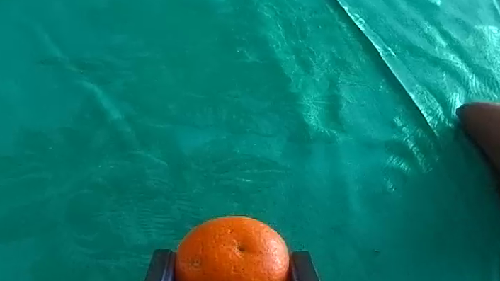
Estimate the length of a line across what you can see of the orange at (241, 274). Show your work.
Actual span: about 2.8 cm
Edge pixels: (175, 274), (287, 274)
Apparent span = 287 - 175 = 112 px
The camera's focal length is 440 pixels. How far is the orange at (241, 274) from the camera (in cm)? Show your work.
Depth = focal length * actual span / apparent span = 440 * 2.8 / 112 = 11.0 cm
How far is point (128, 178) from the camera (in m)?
0.161
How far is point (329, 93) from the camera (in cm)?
19.5
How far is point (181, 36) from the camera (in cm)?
20.6
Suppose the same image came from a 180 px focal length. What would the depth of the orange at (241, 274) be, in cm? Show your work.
Depth = focal length * actual span / apparent span = 180 * 2.8 / 112 = 4.5 cm
